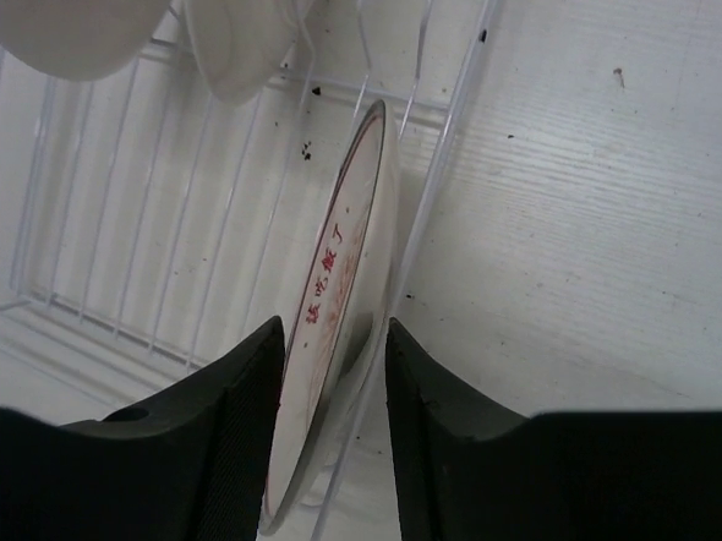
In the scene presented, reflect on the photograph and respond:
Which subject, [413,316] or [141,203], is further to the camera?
[141,203]

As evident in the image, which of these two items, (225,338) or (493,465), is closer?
(493,465)

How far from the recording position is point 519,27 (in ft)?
0.848

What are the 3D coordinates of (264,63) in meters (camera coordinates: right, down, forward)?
(-0.045, -0.097, 0.224)

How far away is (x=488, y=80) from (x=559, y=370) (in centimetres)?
16.3

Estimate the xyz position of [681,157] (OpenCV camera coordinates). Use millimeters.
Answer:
(159, -56, 239)

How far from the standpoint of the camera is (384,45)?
279 millimetres

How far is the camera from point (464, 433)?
0.065 metres

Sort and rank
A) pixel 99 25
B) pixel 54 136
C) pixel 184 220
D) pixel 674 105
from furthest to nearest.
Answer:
pixel 54 136, pixel 184 220, pixel 674 105, pixel 99 25

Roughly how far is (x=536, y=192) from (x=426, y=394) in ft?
0.659

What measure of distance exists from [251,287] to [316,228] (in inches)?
2.30

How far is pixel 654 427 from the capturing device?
3.4 cm

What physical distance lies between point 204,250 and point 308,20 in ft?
0.522

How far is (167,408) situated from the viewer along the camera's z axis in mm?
78

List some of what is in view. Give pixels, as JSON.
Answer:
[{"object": "leaning plate", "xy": [351, 238]}]

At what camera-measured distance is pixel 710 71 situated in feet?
0.770

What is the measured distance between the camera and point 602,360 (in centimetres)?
25.3

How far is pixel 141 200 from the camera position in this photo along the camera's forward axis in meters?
0.332
